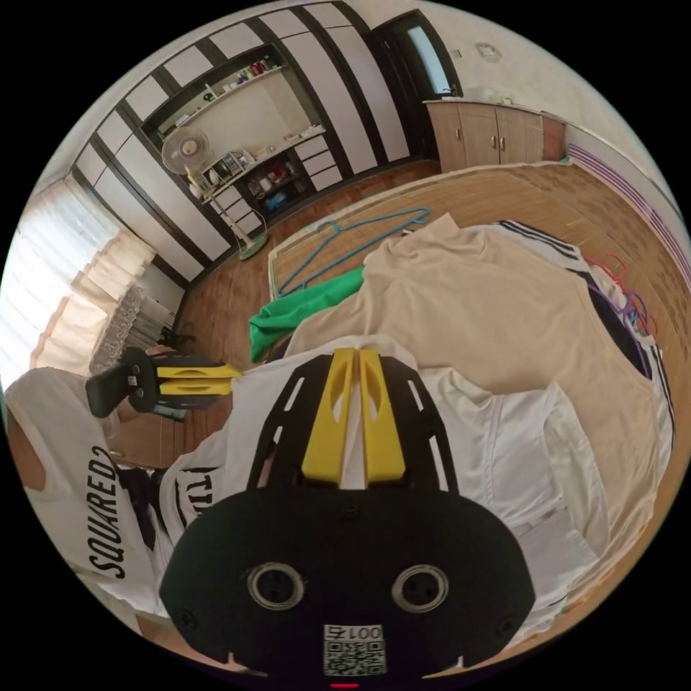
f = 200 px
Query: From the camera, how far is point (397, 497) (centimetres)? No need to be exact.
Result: approximately 5 centimetres
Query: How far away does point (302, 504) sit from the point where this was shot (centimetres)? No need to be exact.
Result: approximately 5 centimetres
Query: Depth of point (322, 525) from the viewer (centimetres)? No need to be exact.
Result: approximately 4 centimetres
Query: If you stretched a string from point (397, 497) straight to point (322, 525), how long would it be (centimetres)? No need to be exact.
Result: approximately 2 centimetres
